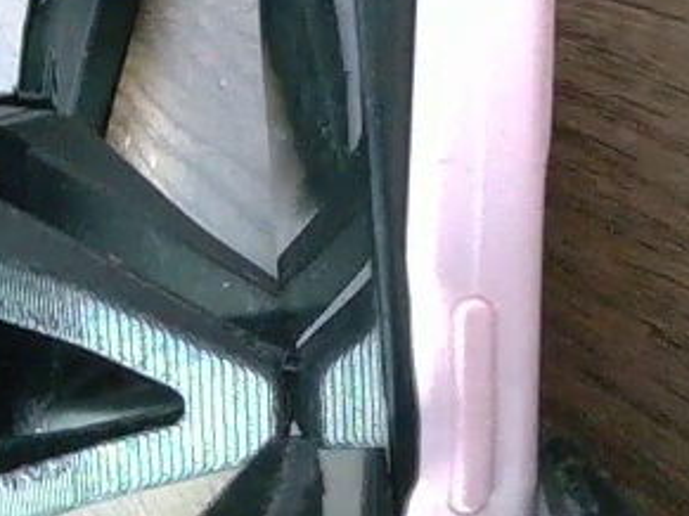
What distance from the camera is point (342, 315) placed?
12.8 centimetres

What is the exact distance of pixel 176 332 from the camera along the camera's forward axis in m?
0.136

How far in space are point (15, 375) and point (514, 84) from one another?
123 mm

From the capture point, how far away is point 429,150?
0.245 ft

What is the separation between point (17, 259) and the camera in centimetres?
13.8

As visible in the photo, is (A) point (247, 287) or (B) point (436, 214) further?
(A) point (247, 287)

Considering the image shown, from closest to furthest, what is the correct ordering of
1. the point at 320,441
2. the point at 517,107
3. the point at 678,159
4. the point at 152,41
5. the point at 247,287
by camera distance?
the point at 517,107 < the point at 678,159 < the point at 320,441 < the point at 247,287 < the point at 152,41

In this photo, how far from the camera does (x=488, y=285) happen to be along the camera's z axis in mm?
76

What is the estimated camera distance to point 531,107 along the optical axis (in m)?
0.075

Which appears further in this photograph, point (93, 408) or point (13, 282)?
point (93, 408)

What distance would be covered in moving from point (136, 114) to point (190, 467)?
0.525 feet

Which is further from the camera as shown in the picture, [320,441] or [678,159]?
[320,441]

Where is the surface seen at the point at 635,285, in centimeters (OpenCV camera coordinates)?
(3.4, 0.3, 10.6)

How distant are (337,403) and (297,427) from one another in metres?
0.012

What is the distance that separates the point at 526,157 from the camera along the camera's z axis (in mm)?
75

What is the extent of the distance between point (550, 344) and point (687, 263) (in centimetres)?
2.7

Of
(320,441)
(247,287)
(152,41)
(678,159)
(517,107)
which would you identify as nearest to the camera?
(517,107)

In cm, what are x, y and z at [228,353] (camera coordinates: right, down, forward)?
(-1.6, 1.3, 13.5)

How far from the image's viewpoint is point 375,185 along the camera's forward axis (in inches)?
3.13

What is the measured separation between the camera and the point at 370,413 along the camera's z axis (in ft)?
0.403

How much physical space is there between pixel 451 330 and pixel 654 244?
0.124ft

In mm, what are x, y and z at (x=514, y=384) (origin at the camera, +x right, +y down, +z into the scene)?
(14, 10, 78)
